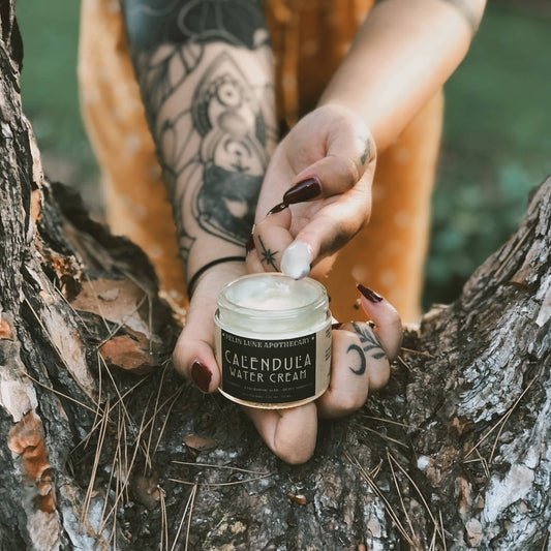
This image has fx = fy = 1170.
Question: Roughly how long would you say the jar rim located at (275,312) is?
Answer: 2.4 in

Question: Hey, how wide's the jar of cream located at (273,340)?
Answer: 2.5 in

Question: I'd like the distance from the camera to the jar rim located at (275,312).
Answer: 25.4 in

Question: depth from camera for the black label on jar located at (268,368)
Answer: 25.6 in

